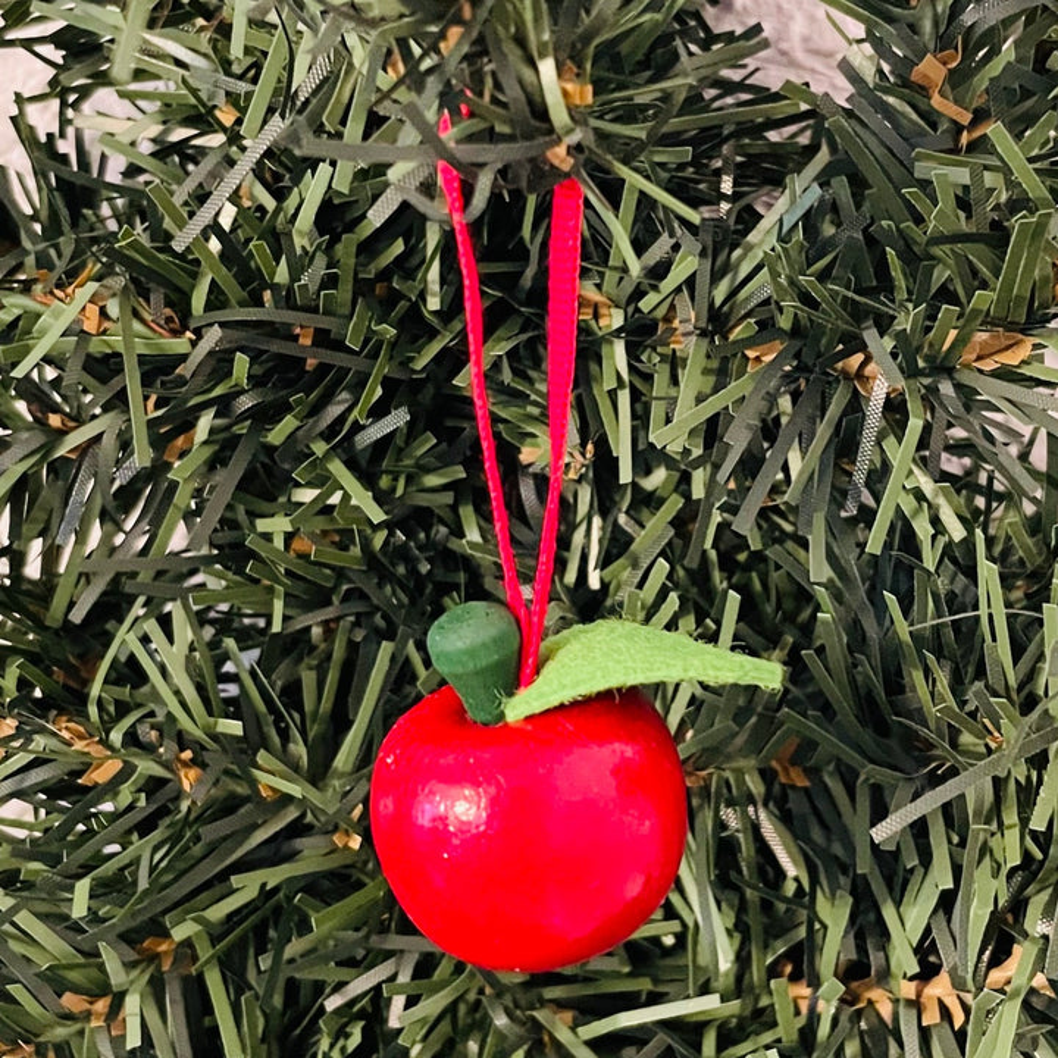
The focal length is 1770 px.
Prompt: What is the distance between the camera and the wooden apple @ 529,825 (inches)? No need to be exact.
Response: Maybe 8 inches.

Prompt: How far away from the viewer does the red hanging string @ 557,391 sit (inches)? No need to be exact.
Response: Approximately 8 inches.

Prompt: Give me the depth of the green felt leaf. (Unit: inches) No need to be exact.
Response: I'd estimate 8 inches.

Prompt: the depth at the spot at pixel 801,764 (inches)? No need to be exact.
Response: It's about 9 inches away.

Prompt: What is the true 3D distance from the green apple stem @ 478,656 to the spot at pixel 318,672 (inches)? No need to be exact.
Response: 2 inches or so.

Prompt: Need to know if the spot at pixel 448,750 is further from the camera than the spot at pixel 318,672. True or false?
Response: false

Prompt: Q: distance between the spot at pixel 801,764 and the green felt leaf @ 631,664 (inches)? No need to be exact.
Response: Looks like 2 inches.

